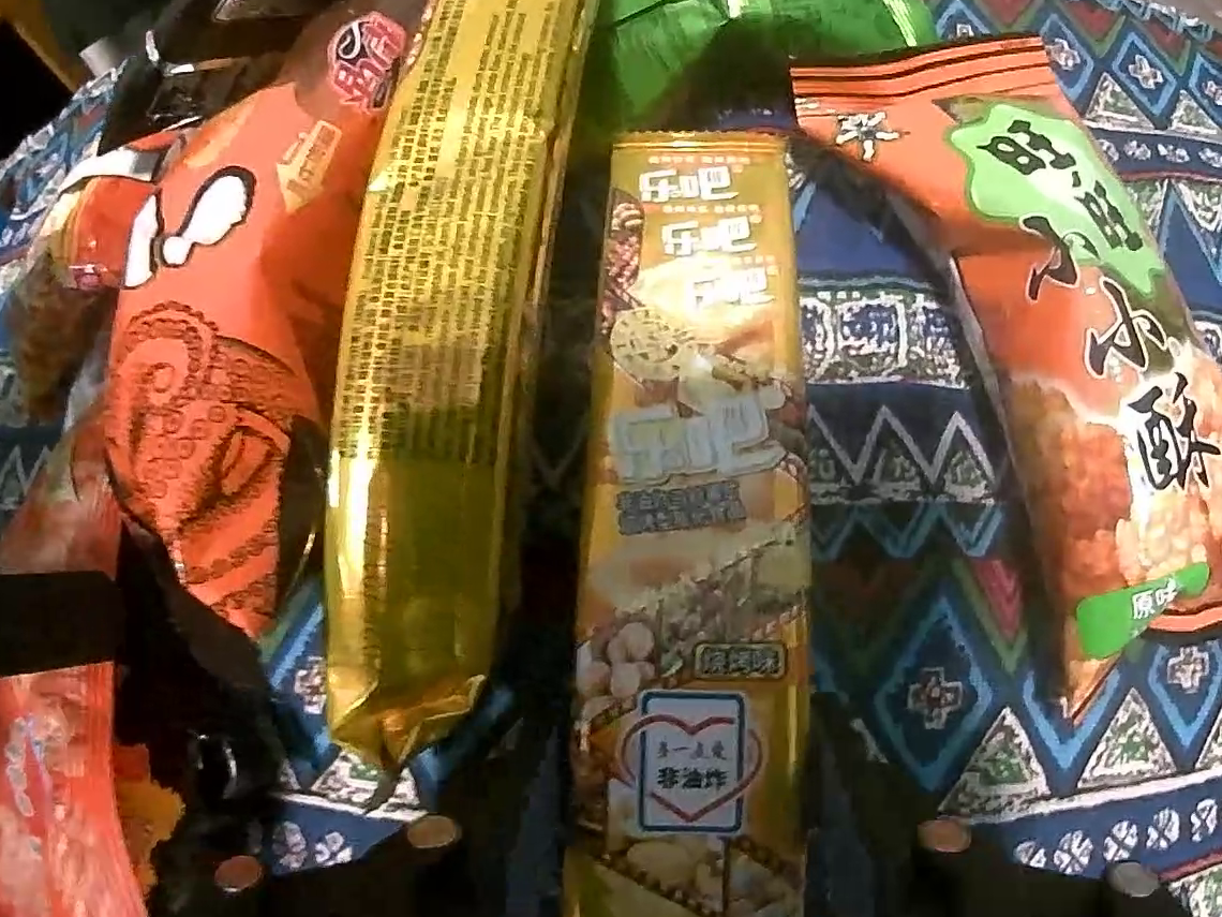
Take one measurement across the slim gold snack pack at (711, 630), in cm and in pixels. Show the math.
Real size ≈ 3.9 cm
Endpoints: (575, 628), (809, 633)
Size in the image = √((809 − 575)² + (633 − 628)²) = 234 px
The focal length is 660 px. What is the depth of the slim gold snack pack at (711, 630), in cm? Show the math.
Distance from the camera = focal length × real size ÷ size in the image = 660 × 3.9 ÷ 234 = 11.0 cm
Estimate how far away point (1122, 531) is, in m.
0.105
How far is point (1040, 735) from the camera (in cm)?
13.2
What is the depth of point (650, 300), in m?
0.123
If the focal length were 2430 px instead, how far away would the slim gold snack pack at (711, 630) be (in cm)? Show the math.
Distance from the camera = focal length × real size ÷ size in the image = 2430 × 3.9 ÷ 234 = 40.5 cm
